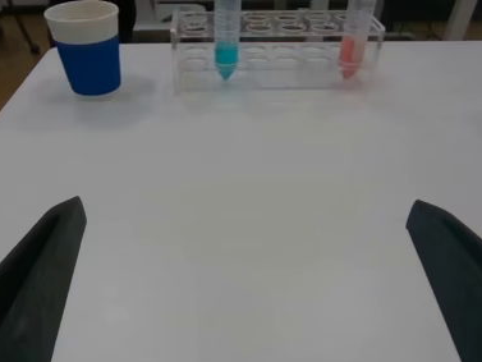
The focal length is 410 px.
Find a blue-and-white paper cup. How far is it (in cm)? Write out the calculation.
Position in the image: (86, 64)
Opposite edges: (58, 49), (118, 47)
Span in the image = √((118 - 58)² + (49 - 47)²) = 60 px
Actual span ≈ 6.3 cm
Distance from the camera = focal length × actual span / span in the image = 410 × 6.3 / 60 = 43.0 cm
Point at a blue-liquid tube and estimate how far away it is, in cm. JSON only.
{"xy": [230, 39], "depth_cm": 45.9}
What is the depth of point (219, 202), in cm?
35.0
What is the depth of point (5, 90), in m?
2.146
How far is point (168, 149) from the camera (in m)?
0.410
